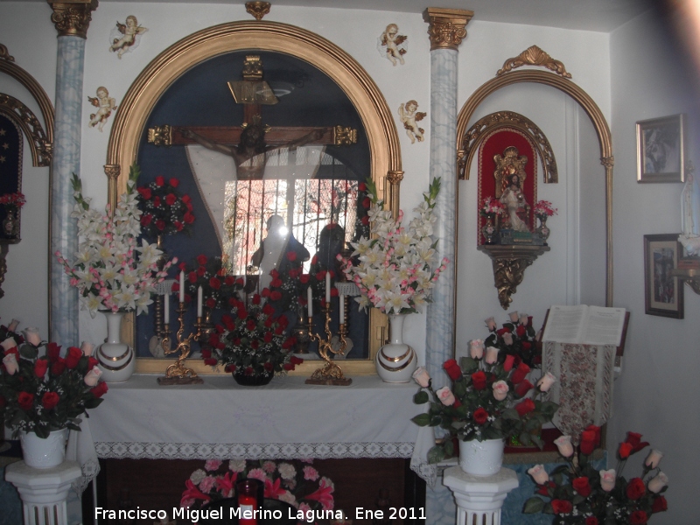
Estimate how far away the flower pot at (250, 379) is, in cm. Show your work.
Edge pixels: (232, 376), (273, 376)
Actual size ≈ 28.7 cm
Size in pixels = 273 - 232 = 41 px
Focal length ≈ 610 px
Distance = focal length × actual size / size in pixels = 610 × 28.7 / 41 = 427.0 cm
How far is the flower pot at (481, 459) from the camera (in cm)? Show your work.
Edge pixels: (459, 457), (503, 457)
Actual size ≈ 25.8 cm
Size in pixels = 503 - 459 = 44 px
Distance = focal length × actual size / size in pixels = 610 × 25.8 / 44 = 357.7 cm
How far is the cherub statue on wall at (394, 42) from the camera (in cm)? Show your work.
Edge pixels: (394, 23), (394, 66)
Actual size ≈ 33.3 cm
Size in pixels = 66 - 23 = 43 px
Distance = focal length × actual size / size in pixels = 610 × 33.3 / 43 = 472.4 cm
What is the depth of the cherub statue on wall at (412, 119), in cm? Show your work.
Edge pixels: (406, 102), (424, 140)
Actual size ≈ 32.9 cm
Size in pixels = √((424 - 406)² + (140 - 102)²) = 42 px
Distance = focal length × actual size / size in pixels = 610 × 32.9 / 42 = 477.8 cm
